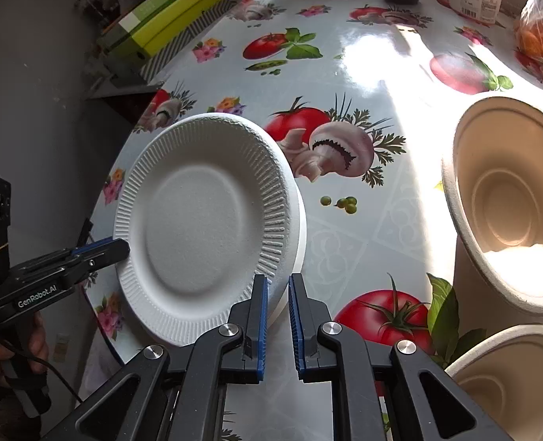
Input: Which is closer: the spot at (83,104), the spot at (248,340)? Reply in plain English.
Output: Depth-wise, of the spot at (83,104) and the spot at (248,340), the nearer is the spot at (248,340).
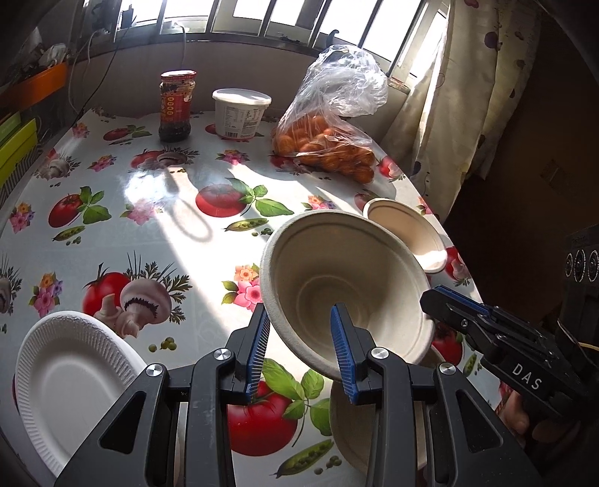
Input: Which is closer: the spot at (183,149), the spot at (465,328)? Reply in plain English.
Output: Depth-wise, of the spot at (183,149) and the spot at (465,328), the nearer is the spot at (465,328).
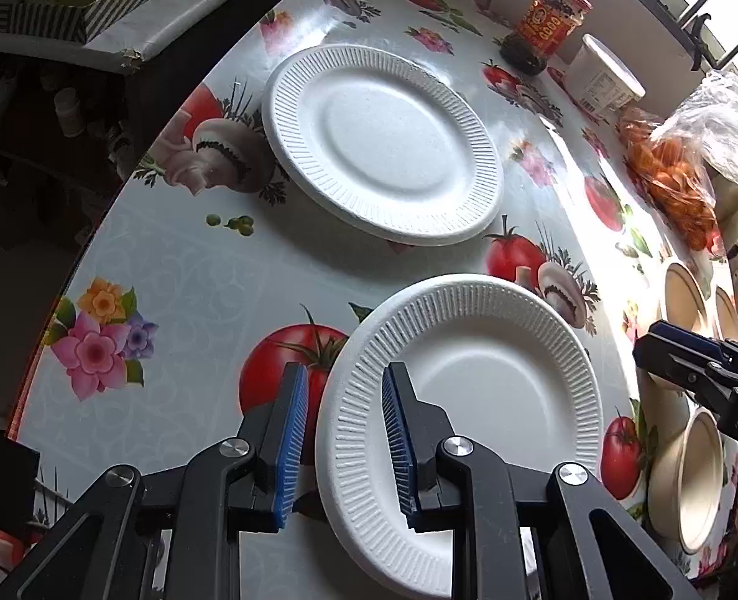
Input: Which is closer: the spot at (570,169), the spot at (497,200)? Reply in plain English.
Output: Depth-wise, of the spot at (570,169) and the spot at (497,200), the nearer is the spot at (497,200).
